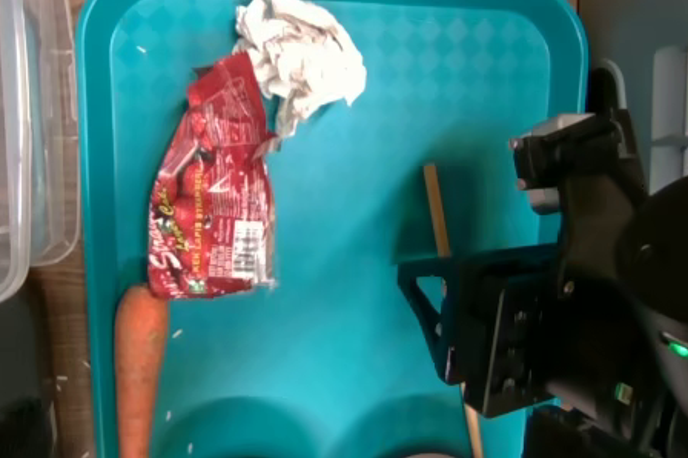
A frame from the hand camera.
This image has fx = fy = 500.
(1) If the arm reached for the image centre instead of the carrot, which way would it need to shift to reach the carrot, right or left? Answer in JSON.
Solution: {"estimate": "left"}
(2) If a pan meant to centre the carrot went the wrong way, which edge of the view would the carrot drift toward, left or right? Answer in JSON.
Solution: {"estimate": "left"}
